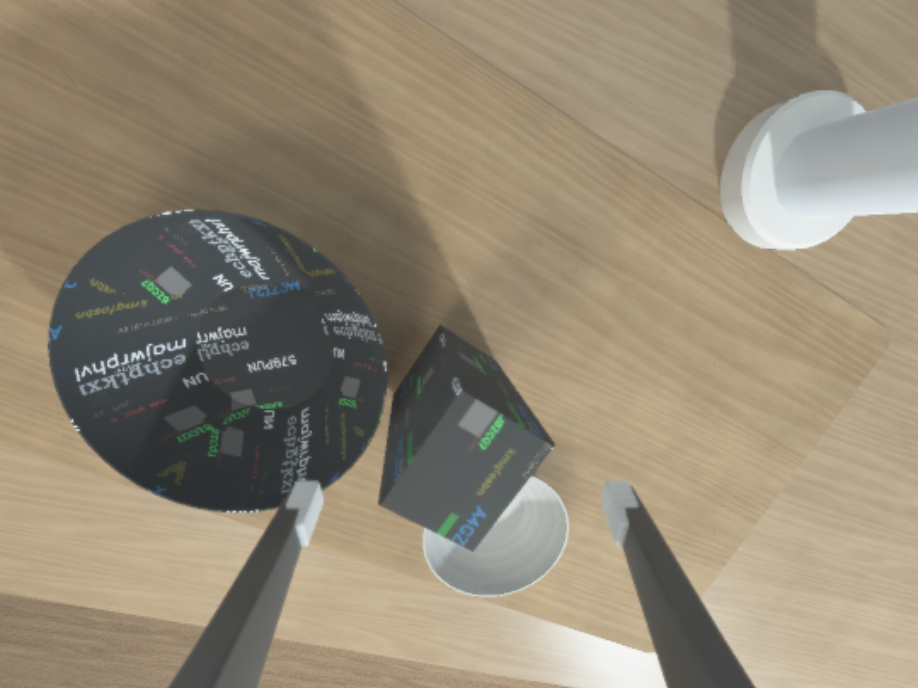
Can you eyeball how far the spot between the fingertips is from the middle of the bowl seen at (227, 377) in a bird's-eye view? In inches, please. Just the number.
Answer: 4.2
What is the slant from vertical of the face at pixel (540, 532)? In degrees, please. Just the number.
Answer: 49
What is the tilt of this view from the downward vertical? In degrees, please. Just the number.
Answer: 15
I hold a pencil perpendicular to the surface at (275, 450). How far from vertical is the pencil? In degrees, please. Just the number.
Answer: 54
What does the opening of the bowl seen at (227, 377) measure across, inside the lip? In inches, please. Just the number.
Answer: 6.0
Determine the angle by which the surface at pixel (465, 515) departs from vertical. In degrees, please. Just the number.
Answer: 90
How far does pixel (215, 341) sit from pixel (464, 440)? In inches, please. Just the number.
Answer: 7.3
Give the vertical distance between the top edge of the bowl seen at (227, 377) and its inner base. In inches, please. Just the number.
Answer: 2.2
